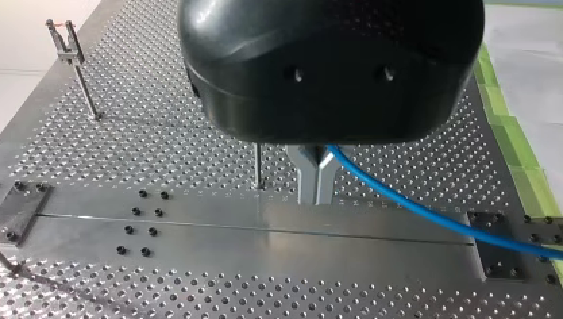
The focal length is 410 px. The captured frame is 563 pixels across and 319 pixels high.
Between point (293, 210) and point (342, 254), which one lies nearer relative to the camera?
point (342, 254)

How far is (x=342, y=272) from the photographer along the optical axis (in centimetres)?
50.0

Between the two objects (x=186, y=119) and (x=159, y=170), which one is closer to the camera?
(x=159, y=170)

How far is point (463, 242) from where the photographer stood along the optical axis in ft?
1.74

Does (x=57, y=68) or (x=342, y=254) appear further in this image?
(x=57, y=68)

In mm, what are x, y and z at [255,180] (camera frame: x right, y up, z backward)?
(-37, -30, -587)

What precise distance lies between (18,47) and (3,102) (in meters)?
0.24

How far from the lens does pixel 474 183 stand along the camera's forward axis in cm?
60.2

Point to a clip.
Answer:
[65, 38]

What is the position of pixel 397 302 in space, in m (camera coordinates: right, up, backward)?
(0.135, -0.166, -0.473)

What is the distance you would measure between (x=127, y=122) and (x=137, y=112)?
26mm

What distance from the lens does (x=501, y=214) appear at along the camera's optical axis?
56.3 cm

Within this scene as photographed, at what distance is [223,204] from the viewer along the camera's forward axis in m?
0.57

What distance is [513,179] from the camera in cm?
61.6

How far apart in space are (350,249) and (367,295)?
64 mm

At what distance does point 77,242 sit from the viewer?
520 mm

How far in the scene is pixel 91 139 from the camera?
0.65 meters

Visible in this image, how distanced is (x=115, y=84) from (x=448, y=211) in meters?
0.60
